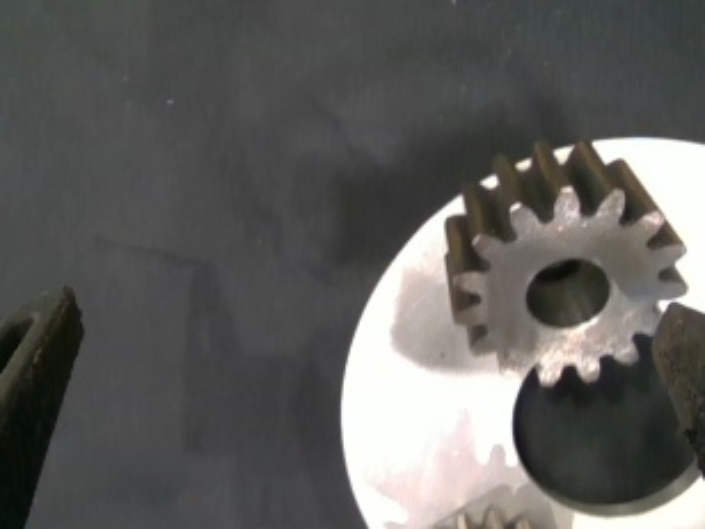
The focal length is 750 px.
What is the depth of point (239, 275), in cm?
19.5
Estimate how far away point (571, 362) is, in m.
0.144
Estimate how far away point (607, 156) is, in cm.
17.0
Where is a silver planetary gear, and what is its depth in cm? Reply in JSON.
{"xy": [564, 253], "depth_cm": 13.2}
